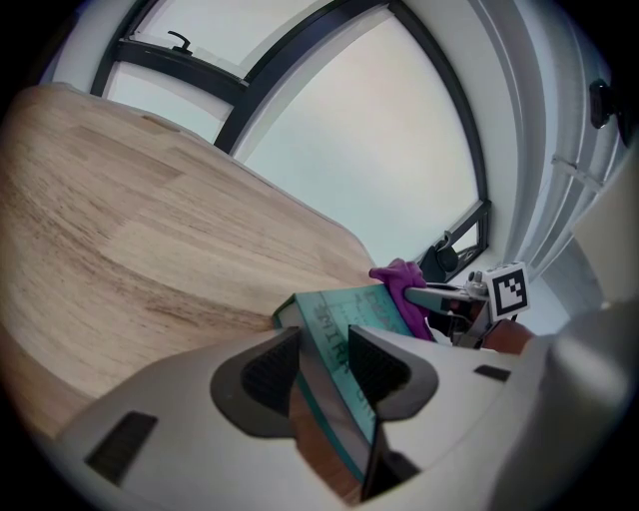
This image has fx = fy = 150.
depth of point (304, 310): 10.2 centimeters
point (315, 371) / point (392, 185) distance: 90.5 centimeters
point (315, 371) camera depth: 8.5 centimeters
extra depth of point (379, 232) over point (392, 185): 21.0 centimeters
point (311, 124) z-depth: 52.2 centimeters
